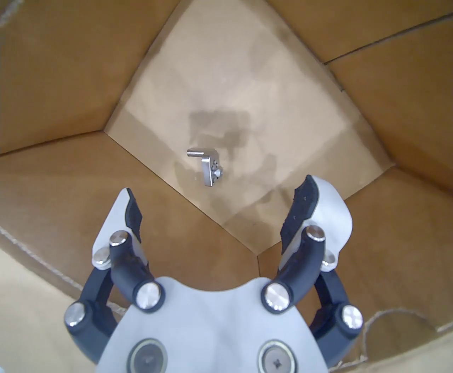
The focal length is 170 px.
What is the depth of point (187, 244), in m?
0.184
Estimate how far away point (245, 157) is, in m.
0.203
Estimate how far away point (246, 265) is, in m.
0.233
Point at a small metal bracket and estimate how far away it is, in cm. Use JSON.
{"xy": [213, 171], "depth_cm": 19.5}
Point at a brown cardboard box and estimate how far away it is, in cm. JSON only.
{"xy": [60, 188], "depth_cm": 12.6}
